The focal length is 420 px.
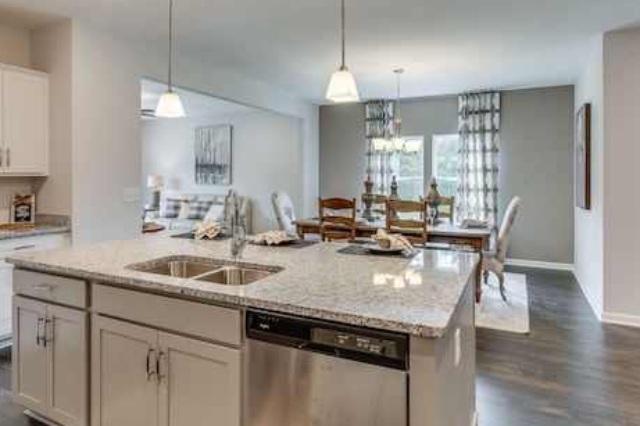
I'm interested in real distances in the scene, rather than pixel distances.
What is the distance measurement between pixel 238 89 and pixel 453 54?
2657 millimetres

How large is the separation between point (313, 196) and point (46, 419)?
5520 millimetres

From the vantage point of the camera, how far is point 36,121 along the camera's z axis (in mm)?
3547

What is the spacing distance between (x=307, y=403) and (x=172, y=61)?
3.90 metres

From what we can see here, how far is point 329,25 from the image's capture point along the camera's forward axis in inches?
139

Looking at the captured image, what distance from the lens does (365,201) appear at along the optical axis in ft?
16.6

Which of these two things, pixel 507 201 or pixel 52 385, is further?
pixel 507 201

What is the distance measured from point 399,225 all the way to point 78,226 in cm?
304

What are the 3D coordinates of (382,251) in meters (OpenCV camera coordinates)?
(0.34, 0.21, 2.34)

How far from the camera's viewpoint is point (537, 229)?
6.24 m

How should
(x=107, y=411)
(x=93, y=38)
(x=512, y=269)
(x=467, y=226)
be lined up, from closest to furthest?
1. (x=107, y=411)
2. (x=93, y=38)
3. (x=467, y=226)
4. (x=512, y=269)

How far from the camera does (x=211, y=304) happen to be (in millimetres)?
1680

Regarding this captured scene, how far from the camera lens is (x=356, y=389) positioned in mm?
1403

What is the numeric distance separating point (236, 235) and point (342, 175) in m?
5.36

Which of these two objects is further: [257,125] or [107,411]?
[257,125]

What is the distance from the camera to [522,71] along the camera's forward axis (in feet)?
16.9

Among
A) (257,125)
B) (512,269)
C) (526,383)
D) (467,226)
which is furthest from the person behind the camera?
(257,125)

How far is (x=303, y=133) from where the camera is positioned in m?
7.16

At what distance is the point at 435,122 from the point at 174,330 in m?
5.91

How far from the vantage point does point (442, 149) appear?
6.78m

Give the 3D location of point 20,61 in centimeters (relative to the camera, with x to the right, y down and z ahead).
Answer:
(-271, -137, 363)

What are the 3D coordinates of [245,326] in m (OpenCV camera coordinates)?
(-0.28, 0.43, 1.61)

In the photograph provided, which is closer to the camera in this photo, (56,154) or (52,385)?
(52,385)
